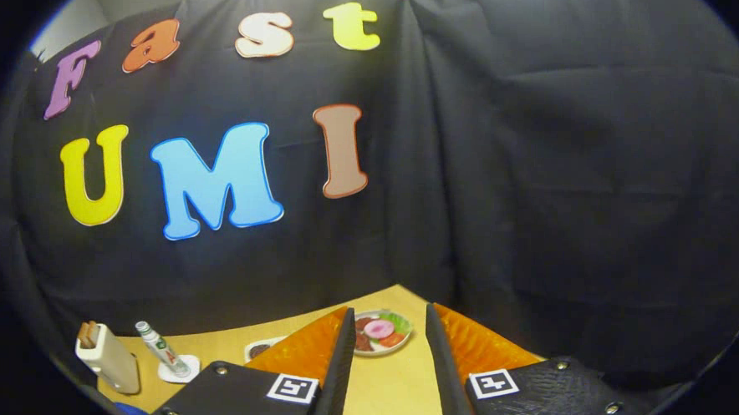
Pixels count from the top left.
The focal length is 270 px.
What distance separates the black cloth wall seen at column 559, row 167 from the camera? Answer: Estimated at 565 millimeters.
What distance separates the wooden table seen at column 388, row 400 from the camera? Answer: Estimated at 425 millimeters.
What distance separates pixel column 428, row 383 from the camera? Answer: Estimated at 461 millimeters.
